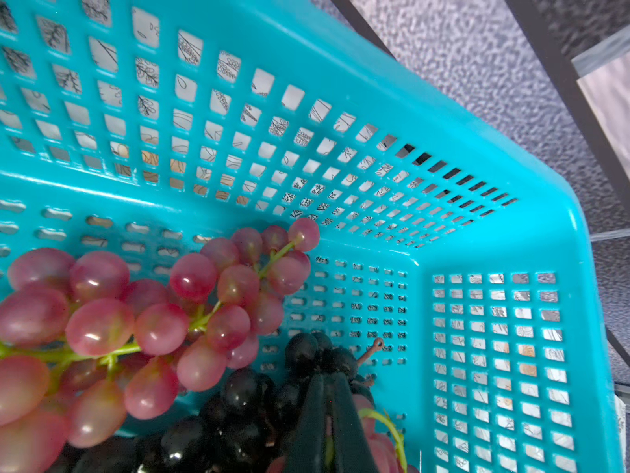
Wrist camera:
Prompt: Estimate how far the spot at column 192, row 15 lies from the spot at column 453, row 403 in the physical scene. Give it in centimeters. Use a full sentence.
Response: The distance separating the spot at column 453, row 403 and the spot at column 192, row 15 is roughly 25.3 cm.

Prompt: Locate the basket with one point.
Response: column 475, row 164

Prompt: What's the distance to the spot at column 103, row 354 from the camera position (centimeters)? Use a full sentence.
Response: The distance between the lens and the spot at column 103, row 354 is 9.7 cm.

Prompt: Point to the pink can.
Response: There isn't a pink can in this view.

